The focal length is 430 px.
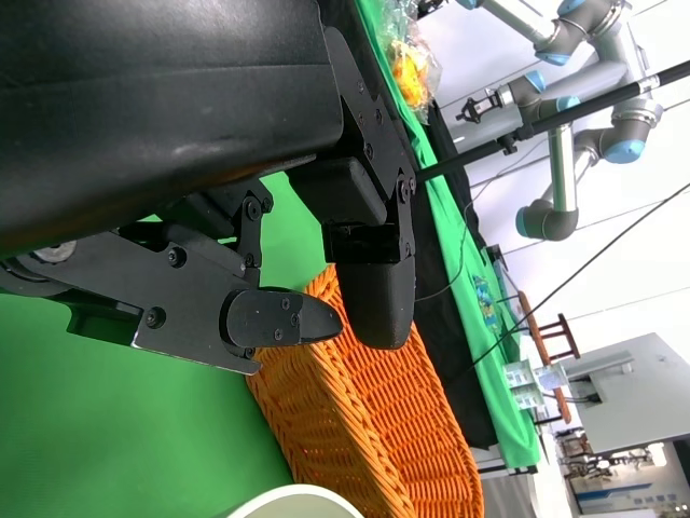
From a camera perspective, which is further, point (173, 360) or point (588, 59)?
point (588, 59)

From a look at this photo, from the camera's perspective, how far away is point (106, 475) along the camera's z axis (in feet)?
0.630

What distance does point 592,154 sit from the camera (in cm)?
151.2

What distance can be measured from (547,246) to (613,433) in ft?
3.023

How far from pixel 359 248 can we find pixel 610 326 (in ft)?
6.846

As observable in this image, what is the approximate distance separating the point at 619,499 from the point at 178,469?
6.272m

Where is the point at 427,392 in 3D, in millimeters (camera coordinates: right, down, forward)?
(75, 132, 420)

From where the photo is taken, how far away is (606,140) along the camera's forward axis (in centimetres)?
146.6

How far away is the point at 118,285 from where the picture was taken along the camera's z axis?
75 millimetres

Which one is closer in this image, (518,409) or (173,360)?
(173,360)

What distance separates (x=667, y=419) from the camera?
3.515 ft

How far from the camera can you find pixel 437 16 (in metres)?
1.660

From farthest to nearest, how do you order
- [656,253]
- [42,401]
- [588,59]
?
[656,253], [588,59], [42,401]

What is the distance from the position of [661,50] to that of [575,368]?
1154 mm

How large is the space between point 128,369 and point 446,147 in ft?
3.440

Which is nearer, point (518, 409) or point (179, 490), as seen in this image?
point (179, 490)

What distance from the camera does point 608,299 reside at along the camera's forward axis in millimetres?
1833

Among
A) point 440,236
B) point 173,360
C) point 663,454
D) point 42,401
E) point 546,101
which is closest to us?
point 42,401

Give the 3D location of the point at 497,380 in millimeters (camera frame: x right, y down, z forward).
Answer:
(298, 247, 865)

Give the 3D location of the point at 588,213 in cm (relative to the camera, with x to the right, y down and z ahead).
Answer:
(99.6, -19.7, 177.4)

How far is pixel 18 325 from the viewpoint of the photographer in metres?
0.181

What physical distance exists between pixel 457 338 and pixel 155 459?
722mm

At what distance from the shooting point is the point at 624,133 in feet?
4.668
